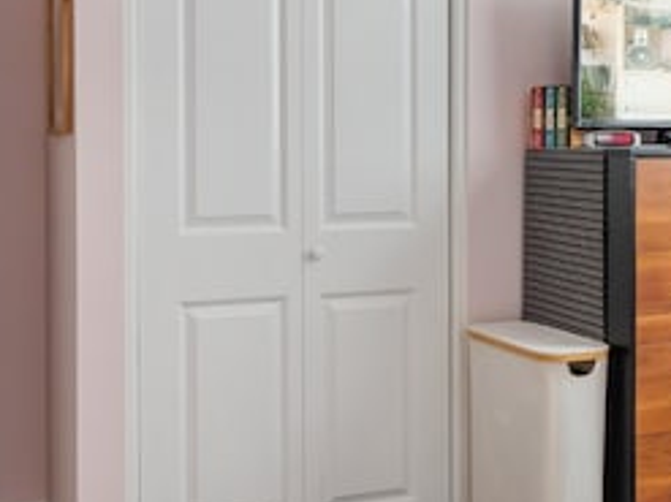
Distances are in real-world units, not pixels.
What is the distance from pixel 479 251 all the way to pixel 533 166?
0.31m

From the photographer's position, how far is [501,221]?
3.09m

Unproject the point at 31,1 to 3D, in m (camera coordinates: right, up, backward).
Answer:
(-1.03, 0.85, -3.24)

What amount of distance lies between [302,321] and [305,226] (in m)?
0.28

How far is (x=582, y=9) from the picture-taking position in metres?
2.77

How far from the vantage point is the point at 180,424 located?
8.93ft

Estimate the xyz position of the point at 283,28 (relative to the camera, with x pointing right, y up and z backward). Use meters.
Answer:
(-0.15, 0.64, -2.75)

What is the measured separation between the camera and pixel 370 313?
2947 mm

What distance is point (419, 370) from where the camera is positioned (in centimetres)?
302

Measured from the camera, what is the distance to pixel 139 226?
8.68 ft

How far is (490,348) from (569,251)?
1.20 ft

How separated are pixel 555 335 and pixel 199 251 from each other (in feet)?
3.44

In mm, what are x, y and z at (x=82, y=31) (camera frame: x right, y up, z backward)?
(-666, 581, -2532)

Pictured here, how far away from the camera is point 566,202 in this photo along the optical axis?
2.87m

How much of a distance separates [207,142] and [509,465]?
4.07 ft

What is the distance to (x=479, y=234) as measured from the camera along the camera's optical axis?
10.0 feet

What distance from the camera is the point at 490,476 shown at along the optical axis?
9.52 ft

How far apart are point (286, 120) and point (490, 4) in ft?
2.53
